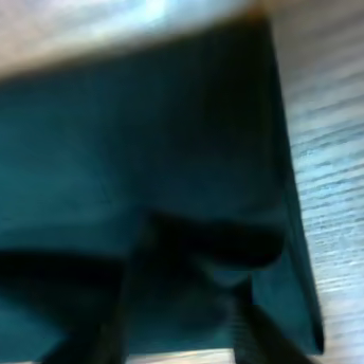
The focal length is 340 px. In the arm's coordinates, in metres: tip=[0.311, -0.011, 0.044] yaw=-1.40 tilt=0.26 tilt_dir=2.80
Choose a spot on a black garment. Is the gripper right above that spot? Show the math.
Black garment: pixel (54, 180)
Going straight down, the gripper lands at: (193, 206)
Offset right in the picture ≈ -0.055 m
Offset up in the picture ≈ 0.006 m
Picture right, in the arm's axes = (cos(yaw), sin(yaw)) = (cos(-1.40), sin(-1.40)) = (0.170, -0.985)
Picture up, in the arm's axes = (-sin(yaw), cos(yaw)) = (0.985, 0.170)
Move = offset right * picture right + offset up * picture up = -0.055 * (0.170, -0.985) + 0.006 * (0.985, 0.170) = (-0.003, 0.055) m
New position = tip + move = (0.311, -0.011) + (-0.003, 0.055) = (0.308, 0.044) m
Distance to move = sqrt((-0.003)^2 + 0.055^2) = 0.055 m
Lined up (within 0.02 m)? 0.055 >= 0.02, so no
